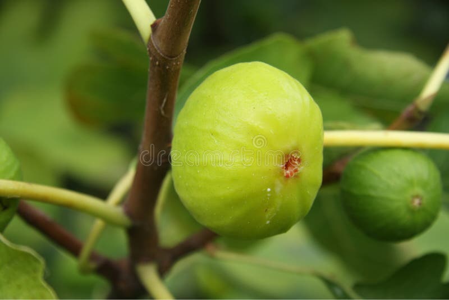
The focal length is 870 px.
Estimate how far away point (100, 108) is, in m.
0.37
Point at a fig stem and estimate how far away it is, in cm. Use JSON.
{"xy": [100, 223], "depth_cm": 28.6}
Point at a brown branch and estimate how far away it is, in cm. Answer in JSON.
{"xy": [184, 249], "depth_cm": 29.5}
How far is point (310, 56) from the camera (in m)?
0.31
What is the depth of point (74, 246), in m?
0.29
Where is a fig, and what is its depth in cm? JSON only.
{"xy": [248, 151], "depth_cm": 22.1}
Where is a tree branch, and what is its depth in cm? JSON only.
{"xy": [67, 240], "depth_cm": 28.5}
